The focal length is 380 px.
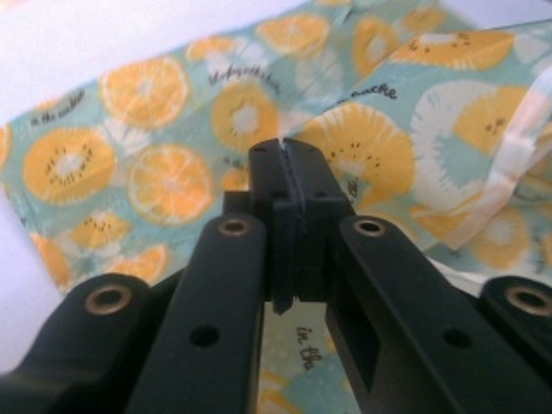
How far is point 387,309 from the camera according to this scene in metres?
0.061

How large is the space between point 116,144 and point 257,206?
0.483 ft

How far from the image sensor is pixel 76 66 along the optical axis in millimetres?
255

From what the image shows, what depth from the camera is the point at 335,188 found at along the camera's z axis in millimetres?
101

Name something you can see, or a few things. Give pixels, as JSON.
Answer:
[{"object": "bag", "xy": [371, 147]}]

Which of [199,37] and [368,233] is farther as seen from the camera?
[199,37]

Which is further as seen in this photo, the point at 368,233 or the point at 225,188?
the point at 225,188

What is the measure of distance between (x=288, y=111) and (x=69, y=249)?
0.511ft

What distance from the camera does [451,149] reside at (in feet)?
0.477

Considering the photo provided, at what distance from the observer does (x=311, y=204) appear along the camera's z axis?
0.094 meters

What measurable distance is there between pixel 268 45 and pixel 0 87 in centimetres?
17.9

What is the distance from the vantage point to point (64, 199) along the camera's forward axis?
7.63 inches

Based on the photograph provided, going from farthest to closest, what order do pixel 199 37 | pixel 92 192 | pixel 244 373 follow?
1. pixel 199 37
2. pixel 92 192
3. pixel 244 373

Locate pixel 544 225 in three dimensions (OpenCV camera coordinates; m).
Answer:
(0.160, 0.011, 0.232)

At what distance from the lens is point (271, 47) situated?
244mm

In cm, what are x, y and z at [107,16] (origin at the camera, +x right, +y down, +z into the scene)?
(-13.2, -14.9, 28.4)

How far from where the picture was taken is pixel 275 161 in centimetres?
12.2

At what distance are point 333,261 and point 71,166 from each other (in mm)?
172
